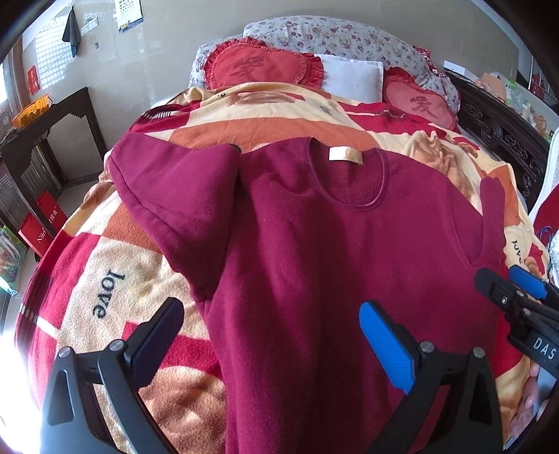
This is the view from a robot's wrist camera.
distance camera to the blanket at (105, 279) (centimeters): 17
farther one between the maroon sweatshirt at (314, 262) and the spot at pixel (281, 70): spot at pixel (281, 70)
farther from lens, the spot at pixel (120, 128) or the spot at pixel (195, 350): spot at pixel (120, 128)
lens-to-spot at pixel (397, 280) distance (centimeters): 18
